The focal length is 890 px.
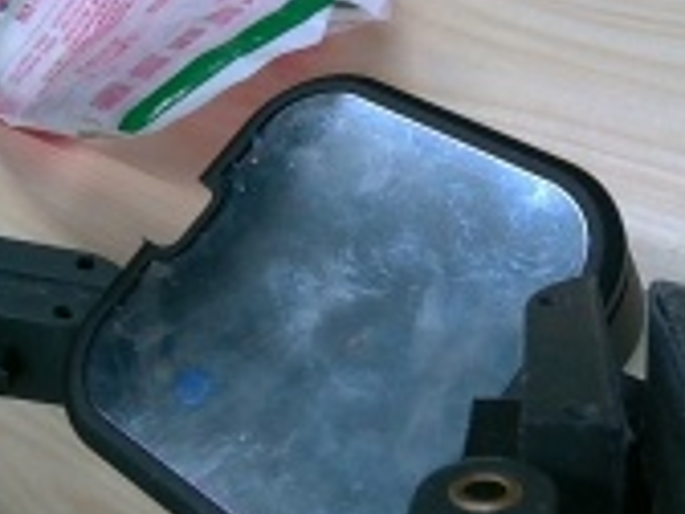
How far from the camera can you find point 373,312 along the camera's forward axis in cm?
12.4

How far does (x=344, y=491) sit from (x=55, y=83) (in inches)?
9.55

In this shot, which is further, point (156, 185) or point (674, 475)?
point (156, 185)

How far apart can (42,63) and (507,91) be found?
0.17m

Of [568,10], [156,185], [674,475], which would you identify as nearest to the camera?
[674,475]

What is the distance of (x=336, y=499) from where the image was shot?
10.7 cm

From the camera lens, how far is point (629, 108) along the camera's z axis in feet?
0.79

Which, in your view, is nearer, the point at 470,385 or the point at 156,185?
the point at 470,385

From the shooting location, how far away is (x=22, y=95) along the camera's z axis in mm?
340

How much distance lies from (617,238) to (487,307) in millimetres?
19

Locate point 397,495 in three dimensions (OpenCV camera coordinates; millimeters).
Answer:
(6, 28, 102)

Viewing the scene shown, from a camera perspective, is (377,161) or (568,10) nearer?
(377,161)

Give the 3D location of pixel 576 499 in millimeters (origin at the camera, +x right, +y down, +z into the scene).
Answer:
(20, 21, 73)

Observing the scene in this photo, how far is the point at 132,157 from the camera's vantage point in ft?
1.10

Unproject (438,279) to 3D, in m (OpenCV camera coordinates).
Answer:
(0.013, 0.003, 0.120)

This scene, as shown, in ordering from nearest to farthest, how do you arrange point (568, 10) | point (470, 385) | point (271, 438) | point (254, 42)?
point (470, 385) → point (271, 438) → point (254, 42) → point (568, 10)

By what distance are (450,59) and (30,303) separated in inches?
6.64

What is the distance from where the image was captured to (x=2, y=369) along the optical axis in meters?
0.16

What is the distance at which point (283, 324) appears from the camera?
14.0cm

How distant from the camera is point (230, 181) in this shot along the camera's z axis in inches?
6.23

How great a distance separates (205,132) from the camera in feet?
1.06

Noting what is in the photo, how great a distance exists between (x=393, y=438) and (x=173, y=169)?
0.744 feet
